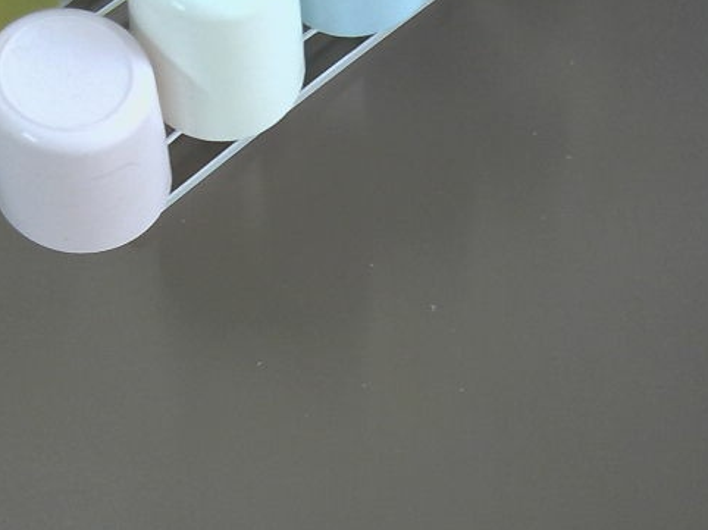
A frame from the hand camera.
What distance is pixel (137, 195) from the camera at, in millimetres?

242 mm

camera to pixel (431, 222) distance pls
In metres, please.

0.377 m

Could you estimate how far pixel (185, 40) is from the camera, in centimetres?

22.9 cm

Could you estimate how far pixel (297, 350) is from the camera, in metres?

0.377 m

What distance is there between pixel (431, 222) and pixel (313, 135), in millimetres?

80 mm

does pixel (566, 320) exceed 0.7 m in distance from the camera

no

